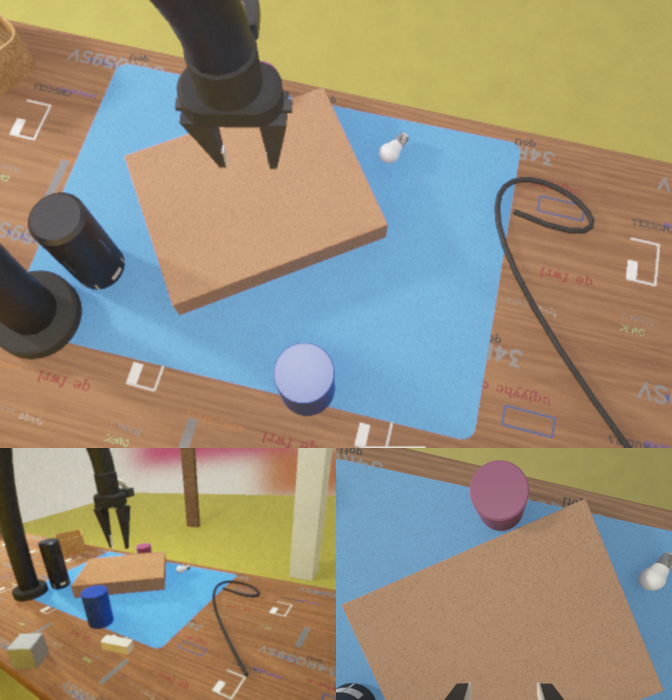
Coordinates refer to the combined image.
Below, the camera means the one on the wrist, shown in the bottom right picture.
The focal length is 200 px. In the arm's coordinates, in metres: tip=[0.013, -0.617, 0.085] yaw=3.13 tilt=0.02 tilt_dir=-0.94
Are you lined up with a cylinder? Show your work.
Cylinder: pixel (500, 494)
Spot straight below the gripper: (505, 649)
Error right in the picture ≈ -0.004 m
Error up in the picture ≈ 0.130 m
Picture right, in the arm's axes = (cos(yaw), sin(yaw)) = (cos(3.13), sin(3.13)) = (-1.000, 0.012)
Picture up, in the arm's axes = (-sin(yaw), cos(yaw)) = (-0.012, -1.000)
Move = error right × picture right + error up × picture up = -0.004 × (-1.000, 0.012) + 0.130 × (-0.012, -1.000) = (0.002, -0.130) m
Goal = tip + move = (0.013, -0.617) + (0.002, -0.130) = (0.015, -0.747) m
Distance to move = √(0.002² + (-0.130)²) = 0.130 m
Lined up (within 0.02 m)? 0.130 ≥ 0.02, so no
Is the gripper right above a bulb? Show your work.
Bulb: pixel (656, 573)
Spot straight below the gripper: (505, 649)
Error right in the picture ≈ 0.142 m
Error up in the picture ≈ 0.067 m
Picture right, in the arm's axes = (cos(yaw), sin(yaw)) = (cos(3.13), sin(3.13)) = (-1.000, 0.012)
Picture up, in the arm's axes = (-sin(yaw), cos(yaw)) = (-0.012, -1.000)
Move = error right × picture right + error up × picture up = 0.142 × (-1.000, 0.012) + 0.067 × (-0.012, -1.000) = (-0.143, -0.065) m
Goal = tip + move = (0.013, -0.617) + (-0.143, -0.065) = (-0.130, -0.682) m
Distance to move = √((-0.143)² + (-0.065)²) = 0.157 m
Lined up (within 0.02 m)? 0.157 ≥ 0.02, so no
